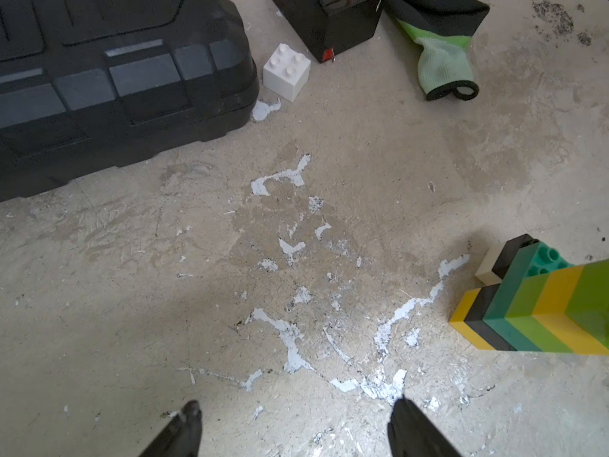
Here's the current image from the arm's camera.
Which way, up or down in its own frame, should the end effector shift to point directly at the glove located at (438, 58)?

up

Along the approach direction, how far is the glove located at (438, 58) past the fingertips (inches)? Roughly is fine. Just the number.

10

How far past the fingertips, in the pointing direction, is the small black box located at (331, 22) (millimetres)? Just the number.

244

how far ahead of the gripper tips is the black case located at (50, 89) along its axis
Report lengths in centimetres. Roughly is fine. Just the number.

12

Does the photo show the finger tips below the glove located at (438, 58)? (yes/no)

yes

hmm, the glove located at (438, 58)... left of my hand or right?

right

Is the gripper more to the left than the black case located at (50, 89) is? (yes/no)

no

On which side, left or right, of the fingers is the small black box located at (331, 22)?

right

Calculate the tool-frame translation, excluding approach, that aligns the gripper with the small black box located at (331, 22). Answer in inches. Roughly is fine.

right 1, then up 6

